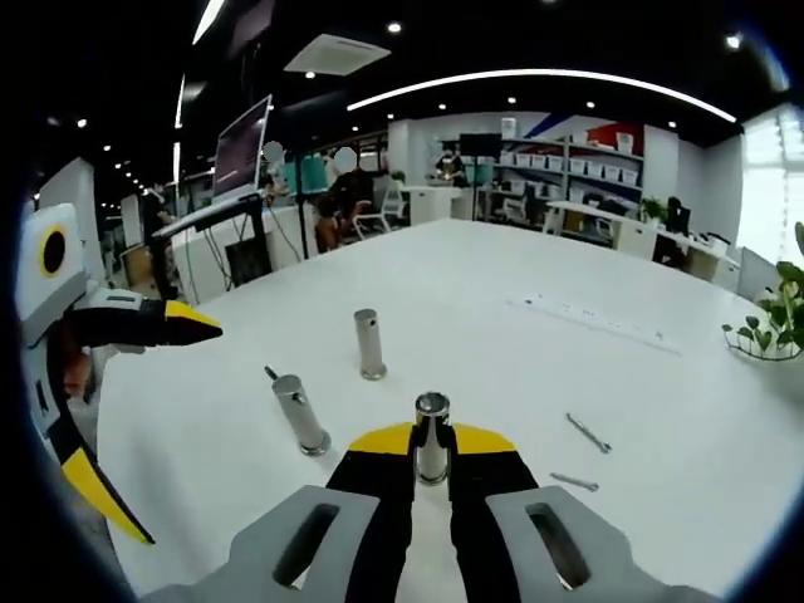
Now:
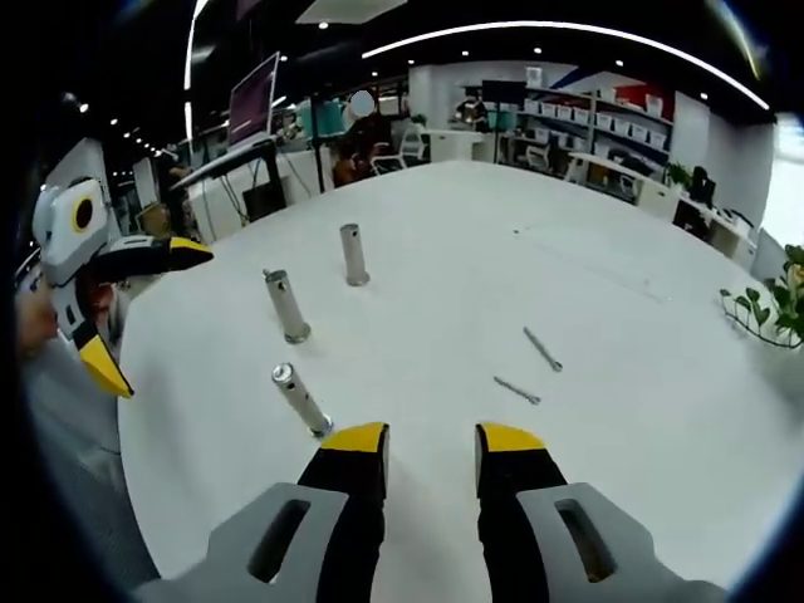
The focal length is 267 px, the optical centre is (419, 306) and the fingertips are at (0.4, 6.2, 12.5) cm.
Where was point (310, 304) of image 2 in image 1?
[324, 405]
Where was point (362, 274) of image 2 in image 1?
[379, 366]
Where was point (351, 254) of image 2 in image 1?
[367, 345]
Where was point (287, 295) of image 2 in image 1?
[304, 409]
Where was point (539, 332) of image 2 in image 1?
[580, 415]
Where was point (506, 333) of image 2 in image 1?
[547, 422]
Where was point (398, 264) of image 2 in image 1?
[415, 350]
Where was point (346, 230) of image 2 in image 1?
[361, 317]
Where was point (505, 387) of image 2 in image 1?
[562, 481]
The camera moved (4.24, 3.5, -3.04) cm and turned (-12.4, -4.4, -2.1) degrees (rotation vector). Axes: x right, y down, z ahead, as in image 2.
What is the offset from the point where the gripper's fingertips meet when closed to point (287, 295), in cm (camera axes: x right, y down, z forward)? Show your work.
Same point in image 1: (304, 409)
Lens distortion: too large to triangulate
Estimated depth ≈ 19.0 cm
Right of the camera ≈ -10.3 cm
Down from the camera ≈ -0.8 cm
Offset = (right, down, depth) - fingertips = (-10.3, -0.8, 19.0) - (0.4, 6.2, 12.5) = (-10.7, -7.0, 6.5) cm
Between the fingers? no
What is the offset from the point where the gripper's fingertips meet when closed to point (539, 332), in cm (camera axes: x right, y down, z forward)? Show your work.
Same point in image 1: (580, 415)
Lens distortion: too large to triangulate
Estimated depth ≈ 22.0 cm
Right of the camera ≈ 10.7 cm
Down from the camera ≈ 2.3 cm
Offset = (right, down, depth) - fingertips = (10.7, 2.3, 22.0) - (0.4, 6.2, 12.5) = (10.3, -3.9, 9.5) cm
Between the fingers? no
